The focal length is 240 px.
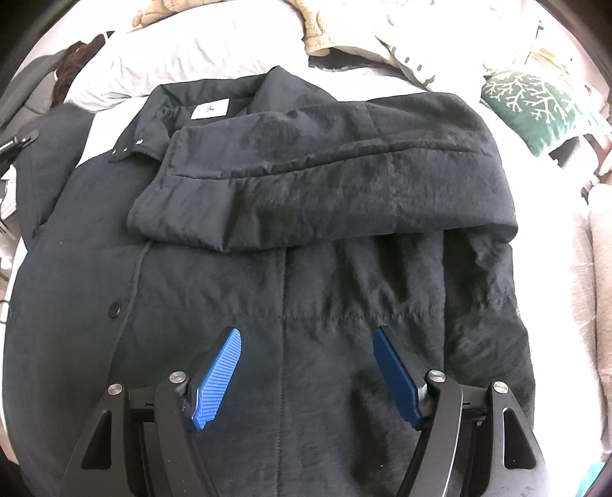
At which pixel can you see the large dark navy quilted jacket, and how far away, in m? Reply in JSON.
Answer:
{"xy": [287, 286], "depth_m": 0.146}

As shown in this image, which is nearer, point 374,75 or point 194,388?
point 194,388

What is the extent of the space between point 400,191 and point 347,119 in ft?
0.348

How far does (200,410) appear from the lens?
6.0 cm

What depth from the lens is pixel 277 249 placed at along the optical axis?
0.516 ft

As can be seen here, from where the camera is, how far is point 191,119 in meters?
0.270

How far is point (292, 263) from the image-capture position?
15.3 centimetres

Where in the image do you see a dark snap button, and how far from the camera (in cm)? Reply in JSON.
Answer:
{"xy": [114, 308], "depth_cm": 13.2}

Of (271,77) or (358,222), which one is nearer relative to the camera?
(358,222)

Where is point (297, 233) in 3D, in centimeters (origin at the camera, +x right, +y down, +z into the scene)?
(-0.8, -2.1, 15.3)

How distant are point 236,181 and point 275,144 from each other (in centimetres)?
5.3

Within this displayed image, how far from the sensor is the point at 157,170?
22.3 centimetres

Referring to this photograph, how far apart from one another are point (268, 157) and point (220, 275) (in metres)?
0.112

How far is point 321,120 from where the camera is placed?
0.198 m

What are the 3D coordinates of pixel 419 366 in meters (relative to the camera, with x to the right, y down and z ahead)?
(0.042, 0.038, 0.077)

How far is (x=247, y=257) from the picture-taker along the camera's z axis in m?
0.158

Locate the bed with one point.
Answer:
[551, 237]

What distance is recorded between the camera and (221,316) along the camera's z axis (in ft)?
0.444

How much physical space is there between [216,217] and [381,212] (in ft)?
0.390
